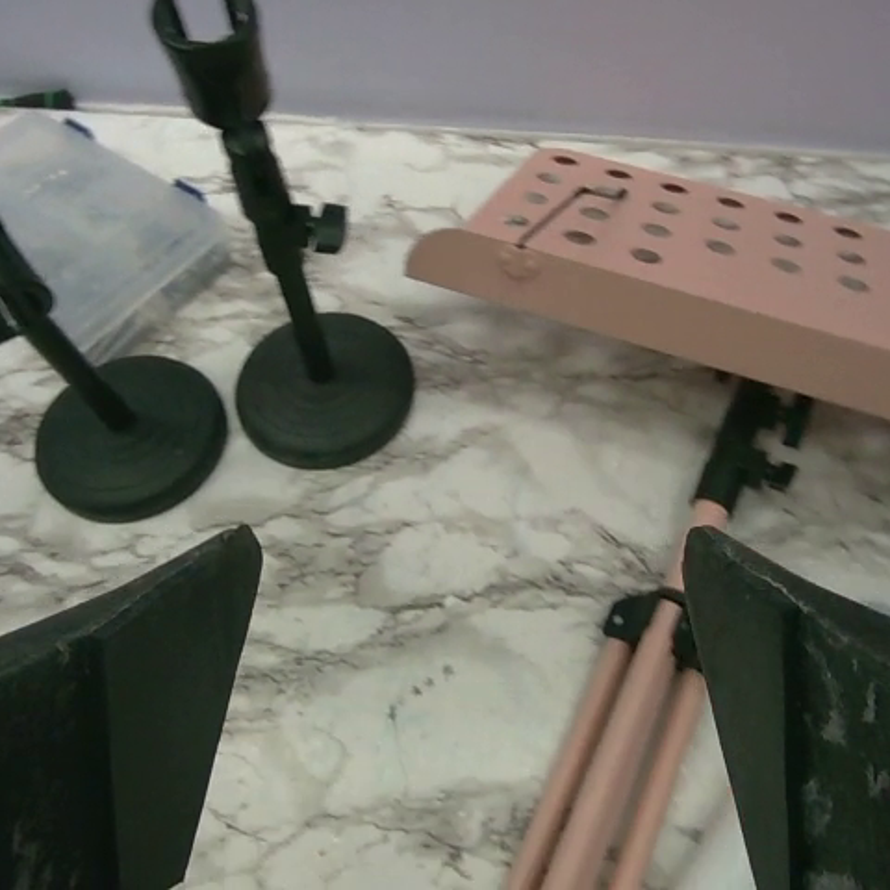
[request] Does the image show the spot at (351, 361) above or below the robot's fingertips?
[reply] Above.
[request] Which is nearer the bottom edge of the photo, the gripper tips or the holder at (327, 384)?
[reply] The gripper tips.
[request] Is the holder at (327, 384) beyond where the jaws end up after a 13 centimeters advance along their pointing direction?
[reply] Yep.
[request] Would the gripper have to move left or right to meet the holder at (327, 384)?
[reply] Left.
